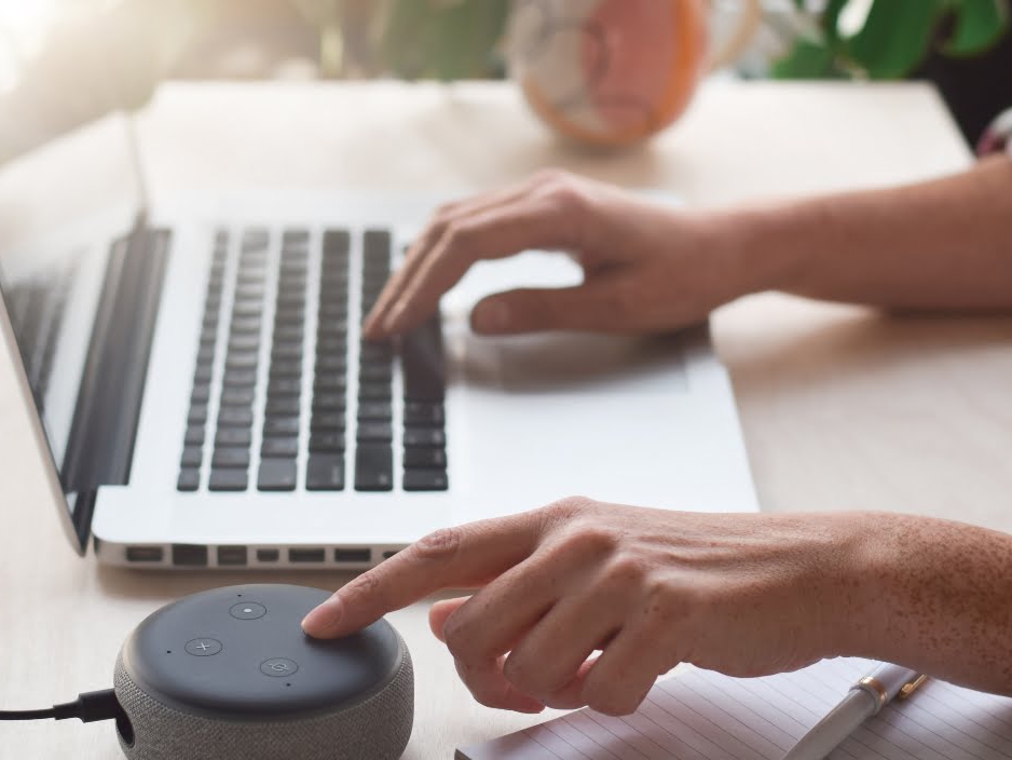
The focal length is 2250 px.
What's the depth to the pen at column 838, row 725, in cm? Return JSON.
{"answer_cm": 131.5}

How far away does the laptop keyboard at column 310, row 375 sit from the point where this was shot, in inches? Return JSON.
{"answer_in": 63.5}

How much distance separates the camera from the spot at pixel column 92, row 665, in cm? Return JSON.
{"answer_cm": 138.2}

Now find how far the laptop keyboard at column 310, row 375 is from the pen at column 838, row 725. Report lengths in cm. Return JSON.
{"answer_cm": 50.2}

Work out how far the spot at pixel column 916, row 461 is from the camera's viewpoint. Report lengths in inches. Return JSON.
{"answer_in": 63.7}

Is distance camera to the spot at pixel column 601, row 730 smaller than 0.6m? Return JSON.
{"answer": false}

